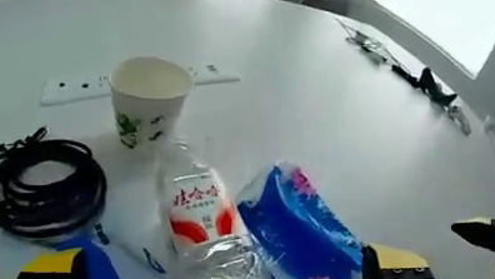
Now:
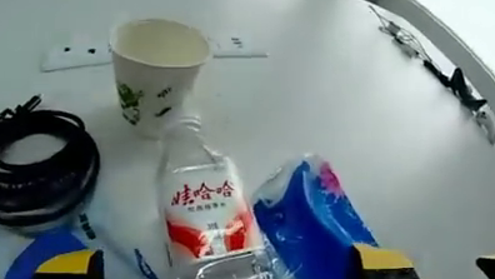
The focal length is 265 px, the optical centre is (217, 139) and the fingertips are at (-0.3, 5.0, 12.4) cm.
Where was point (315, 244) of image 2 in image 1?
[294, 236]
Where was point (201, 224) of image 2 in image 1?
[197, 218]
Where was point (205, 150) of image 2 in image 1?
[193, 165]
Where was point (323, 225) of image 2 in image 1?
[299, 219]
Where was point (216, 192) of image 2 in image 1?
[206, 193]
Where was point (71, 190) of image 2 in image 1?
[85, 206]
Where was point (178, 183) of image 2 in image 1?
[175, 188]
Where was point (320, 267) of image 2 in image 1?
[301, 254]
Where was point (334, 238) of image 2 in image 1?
[311, 230]
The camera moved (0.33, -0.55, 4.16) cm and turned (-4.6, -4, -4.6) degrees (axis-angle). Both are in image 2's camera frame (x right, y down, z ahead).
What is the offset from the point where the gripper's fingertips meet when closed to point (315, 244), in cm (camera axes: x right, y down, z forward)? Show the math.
In image 1: (294, 236)
Lens distortion: too large to triangulate
Depth ≈ 17.2 cm
Right of the camera ≈ 7.1 cm
Down from the camera ≈ 7.6 cm
From the fingertips = (right, down, depth) − fingertips = (7.1, 7.6, 17.2) − (-0.3, 5.0, 12.4) = (7.4, 2.6, 4.8) cm
Would the fingertips close on that exact spot? no
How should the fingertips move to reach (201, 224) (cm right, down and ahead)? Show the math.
In image 1: (197, 218)
Lens distortion: small
Without the rotation = (197, 218) rotated by (4.6, 4, 4.6) degrees = (210, 194)
Shift in y = 194 − 224 = -30 px
Pixels from centre = 194 − 139 = 55 px
Depth = (focal length × move down − pixels from centre × move ahead) / shift = (265 × (-0.55) − 55 × 4.16) / (-30) = (-145.75 − 228.8) / (-30) = -374.55 / (-30) = 12.5 cm
Right of the camera ≈ -0.8 cm
Down from the camera ≈ 4.2 cm
From the fingertips = (right, down, depth) − fingertips = (-0.8, 4.2, 12.5) − (-0.3, 5.0, 12.4) = (-0.5, -0.8, 0.1) cm
Would the fingertips close on that exact spot? yes
